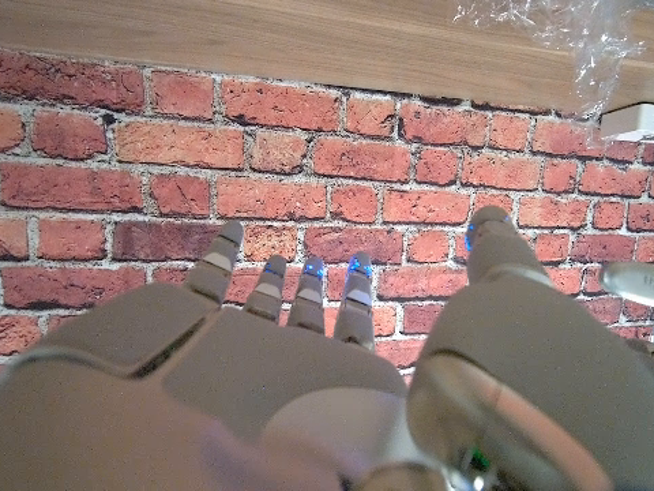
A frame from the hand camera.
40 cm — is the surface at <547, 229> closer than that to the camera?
No.

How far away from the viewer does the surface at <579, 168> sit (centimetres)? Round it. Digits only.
62

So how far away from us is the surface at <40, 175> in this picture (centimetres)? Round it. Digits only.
45

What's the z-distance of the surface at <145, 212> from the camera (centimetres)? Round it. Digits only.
48

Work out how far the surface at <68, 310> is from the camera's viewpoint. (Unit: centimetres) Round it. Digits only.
47

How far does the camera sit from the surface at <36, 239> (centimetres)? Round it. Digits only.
46

